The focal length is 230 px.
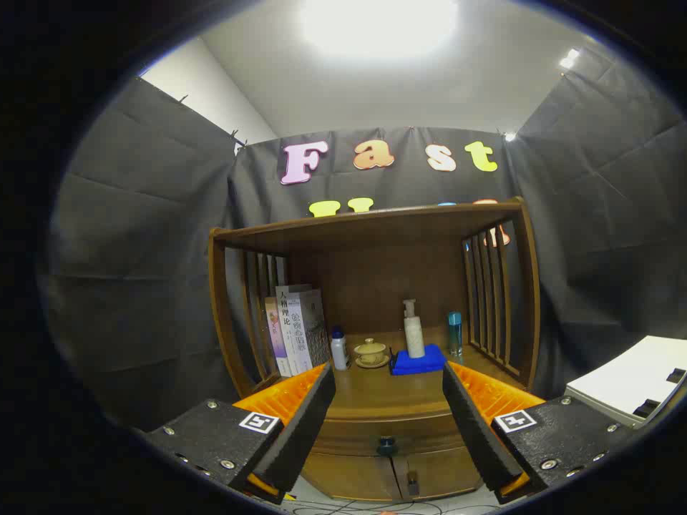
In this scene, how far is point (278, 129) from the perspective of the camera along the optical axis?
2551 millimetres

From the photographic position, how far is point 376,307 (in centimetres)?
66.4

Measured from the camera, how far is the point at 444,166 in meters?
1.14

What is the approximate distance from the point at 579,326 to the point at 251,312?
1.26 m

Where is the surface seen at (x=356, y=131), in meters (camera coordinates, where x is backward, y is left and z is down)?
(-1.285, -0.043, -0.917)

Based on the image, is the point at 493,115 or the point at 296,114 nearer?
the point at 493,115

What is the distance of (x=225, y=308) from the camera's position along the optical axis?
1.272 feet

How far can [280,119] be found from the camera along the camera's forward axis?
234.5 cm

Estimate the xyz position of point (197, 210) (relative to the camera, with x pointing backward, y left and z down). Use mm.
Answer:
(-1004, 761, -275)

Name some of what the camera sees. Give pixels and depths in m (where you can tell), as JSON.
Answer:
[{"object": "countertop stand books", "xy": [295, 330], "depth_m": 0.506}, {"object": "small white bottle", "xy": [339, 350], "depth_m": 0.541}, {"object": "dark round knob", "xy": [386, 445]}, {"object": "white board", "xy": [638, 379]}, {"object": "wooden cabinet", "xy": [373, 235]}, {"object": "saucer", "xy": [376, 365], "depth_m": 0.524}]

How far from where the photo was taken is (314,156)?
1.27m

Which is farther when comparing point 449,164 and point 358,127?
point 358,127

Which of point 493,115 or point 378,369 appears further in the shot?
point 493,115

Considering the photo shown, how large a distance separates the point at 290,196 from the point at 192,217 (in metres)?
0.55

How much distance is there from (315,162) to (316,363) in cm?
118.8

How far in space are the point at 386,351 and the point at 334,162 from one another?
1.13 m

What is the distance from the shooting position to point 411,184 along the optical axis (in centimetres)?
114.4

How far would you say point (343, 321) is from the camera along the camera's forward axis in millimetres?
677
